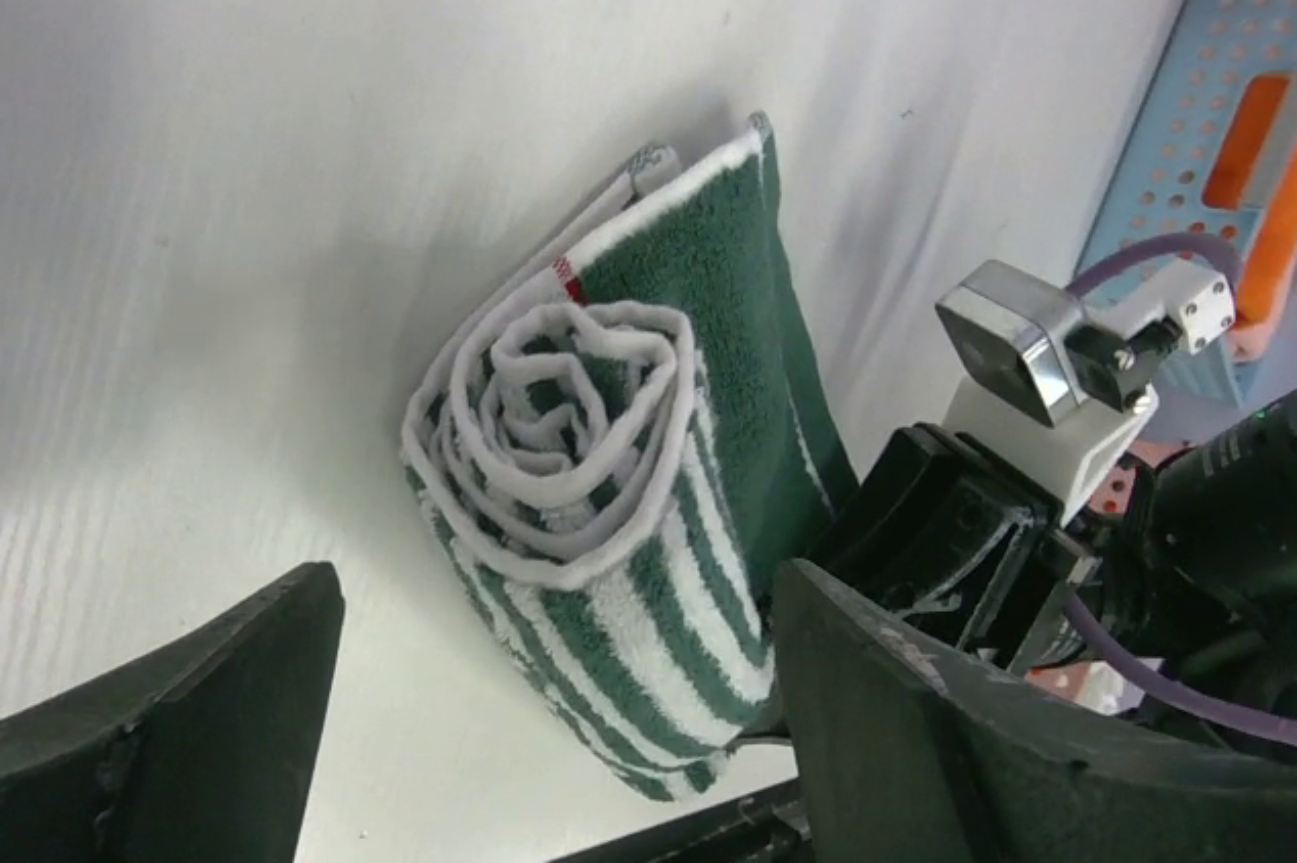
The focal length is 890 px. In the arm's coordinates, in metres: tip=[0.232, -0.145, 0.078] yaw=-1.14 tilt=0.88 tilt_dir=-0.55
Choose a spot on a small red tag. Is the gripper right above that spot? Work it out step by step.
Small red tag: at (567, 279)
Where the gripper would land: (324, 455)
Gap right in the image ~ 0.060 m
Gap up in the image ~ 0.032 m
Image right, in the arm's axes = (cos(yaw), sin(yaw)) = (cos(-1.14), sin(-1.14)) = (0.418, -0.909)
Image up, in the arm's axes = (-sin(yaw), cos(yaw)) = (0.909, 0.418)
Move = gap right * image right + gap up * image up = 0.060 * (0.418, -0.909) + 0.032 * (0.909, 0.418) = (0.054, -0.041) m
Goal = tip + move = (0.232, -0.145) + (0.054, -0.041) = (0.286, -0.186) m
Distance to move = sqrt(0.054**2 + (-0.041)**2) = 0.068 m
Lined up (within 0.02 m)? 0.068 >= 0.02, so no
